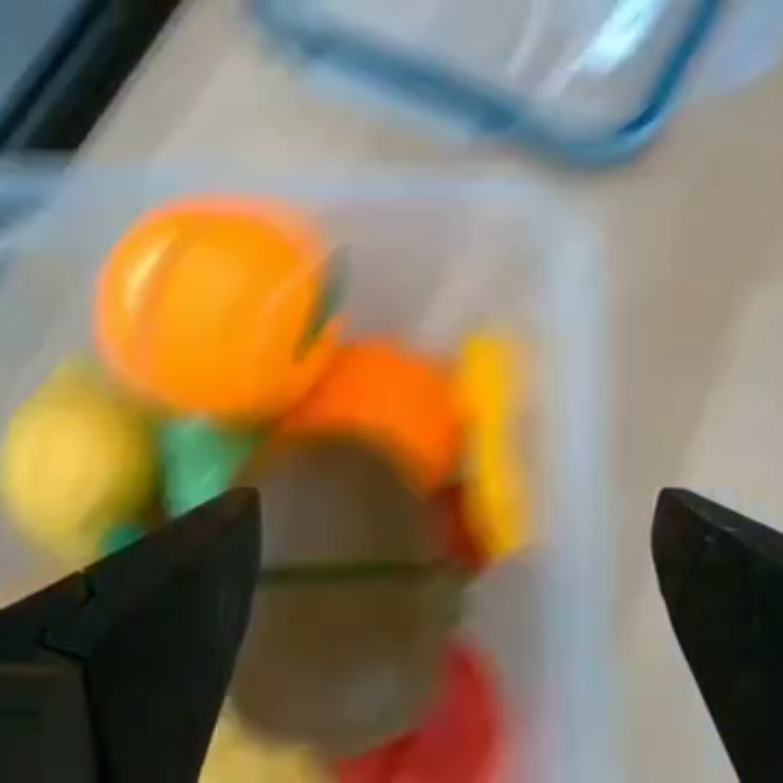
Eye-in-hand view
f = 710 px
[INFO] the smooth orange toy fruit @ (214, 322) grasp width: 5.2 centimeters
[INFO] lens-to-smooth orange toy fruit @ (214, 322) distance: 15.1 centimeters
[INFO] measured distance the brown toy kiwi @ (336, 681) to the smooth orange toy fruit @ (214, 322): 7.8 centimeters
